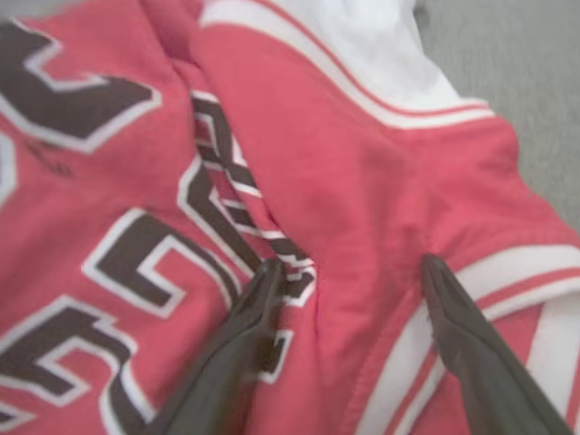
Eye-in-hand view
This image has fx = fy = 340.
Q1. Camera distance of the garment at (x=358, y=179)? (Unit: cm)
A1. ~10.0 cm.

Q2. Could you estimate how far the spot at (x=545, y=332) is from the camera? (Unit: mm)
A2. ~85 mm.

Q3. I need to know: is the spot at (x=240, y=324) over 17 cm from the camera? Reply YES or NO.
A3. NO.

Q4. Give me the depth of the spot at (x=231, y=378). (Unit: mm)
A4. ~69 mm.

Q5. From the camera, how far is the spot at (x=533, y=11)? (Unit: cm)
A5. ~16.7 cm.

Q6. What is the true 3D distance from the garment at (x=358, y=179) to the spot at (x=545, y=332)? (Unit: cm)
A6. ~7.0 cm.

